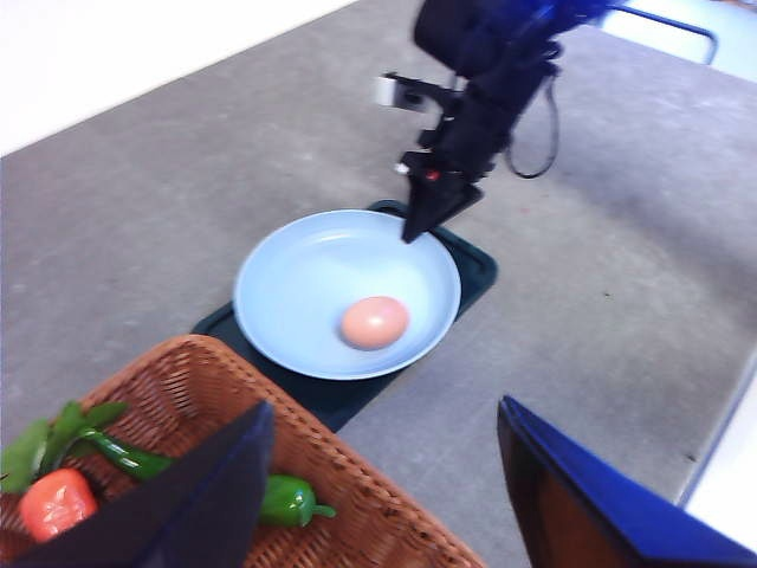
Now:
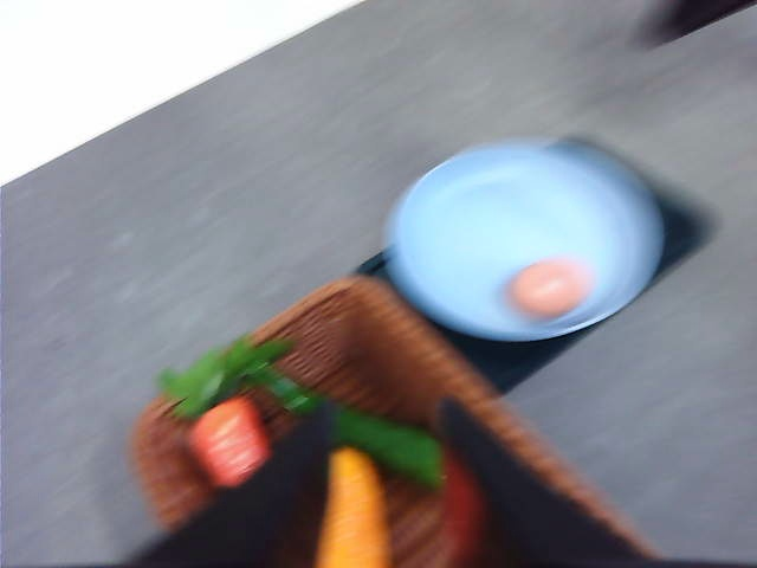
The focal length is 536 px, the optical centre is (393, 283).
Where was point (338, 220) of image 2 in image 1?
[171, 283]
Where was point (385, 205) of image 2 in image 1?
[218, 266]
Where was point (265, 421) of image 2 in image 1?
[97, 491]
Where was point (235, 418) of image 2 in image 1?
[64, 488]
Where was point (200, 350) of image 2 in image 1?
[20, 428]
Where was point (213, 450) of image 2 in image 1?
[40, 523]
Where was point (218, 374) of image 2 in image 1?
[42, 446]
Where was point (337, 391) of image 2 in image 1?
[174, 450]
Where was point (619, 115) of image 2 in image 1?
hidden
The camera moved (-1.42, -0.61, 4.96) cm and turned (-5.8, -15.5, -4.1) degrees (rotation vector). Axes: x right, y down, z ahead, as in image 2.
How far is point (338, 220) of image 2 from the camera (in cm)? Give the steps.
In image 1: (171, 283)
Lens distortion: small
Without the rotation = (171, 283) rotated by (5.8, 15.5, 4.1) degrees = (329, 220)
Parallax in x = 329 − 338 = -9 px, too small to triangulate
Depth by eye ≈ 52.4 cm
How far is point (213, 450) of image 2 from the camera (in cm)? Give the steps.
In image 1: (40, 523)
Lens distortion: small
Without the rotation = (40, 523) rotated by (5.8, 15.5, 4.1) degrees = (217, 419)
Parallax in y = 419 − 450 = -31 px
Pixels from centre = 419 − 283 = 136 px
Depth = (focal length × move down − pixels from centre × move ahead) ÷ parallax = (536 × (-0.61) − 136 × 4.96) ÷ (-31) = (-326.96 − 674.56) ÷ (-31) = -1001.52 ÷ (-31) = 32.3 cm
